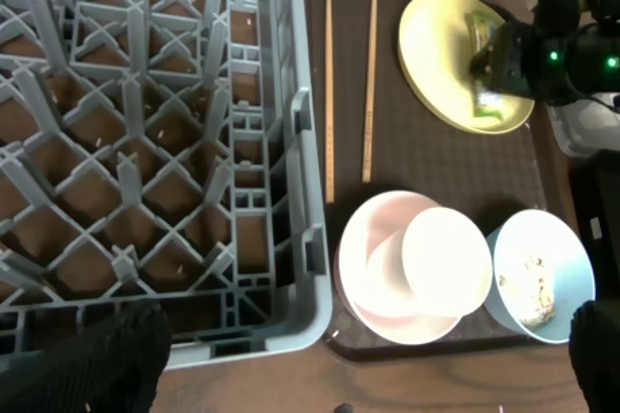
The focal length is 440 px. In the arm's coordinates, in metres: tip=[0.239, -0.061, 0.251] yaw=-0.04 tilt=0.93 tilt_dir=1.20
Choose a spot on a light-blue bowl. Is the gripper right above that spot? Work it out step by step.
Light-blue bowl: pixel (536, 232)
Spot straight below the gripper: (231, 343)
Error right in the picture ≈ 0.293 m
Error up in the picture ≈ 0.113 m
Picture right, in the arm's axes = (cos(yaw), sin(yaw)) = (cos(-0.04), sin(-0.04)) = (0.999, -0.040)
Picture up, in the arm's axes = (-sin(yaw), cos(yaw)) = (0.040, 0.999)
Move = error right × picture right + error up × picture up = 0.293 × (0.999, -0.040) + 0.113 × (0.040, 0.999) = (0.297, 0.101) m
New position = tip + move = (0.239, -0.061) + (0.297, 0.101) = (0.536, 0.040) m
Distance to move = √(0.297² + 0.101²) = 0.314 m
Lined up (within 0.02 m)? 0.314 ≥ 0.02, so no
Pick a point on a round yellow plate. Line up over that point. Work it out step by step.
Round yellow plate: pixel (436, 54)
Spot straight below the gripper: (231, 343)
Error right in the picture ≈ 0.199 m
Error up in the picture ≈ 0.312 m
Picture right, in the arm's axes = (cos(yaw), sin(yaw)) = (cos(-0.04), sin(-0.04)) = (0.999, -0.040)
Picture up, in the arm's axes = (-sin(yaw), cos(yaw)) = (0.040, 0.999)
Move = error right × picture right + error up × picture up = 0.199 × (0.999, -0.040) + 0.312 × (0.040, 0.999) = (0.211, 0.304) m
New position = tip + move = (0.239, -0.061) + (0.211, 0.304) = (0.450, 0.243) m
Distance to move = √(0.211² + 0.304²) = 0.370 m
Lined up already (within 0.02 m)? 0.370 ≥ 0.02, so no
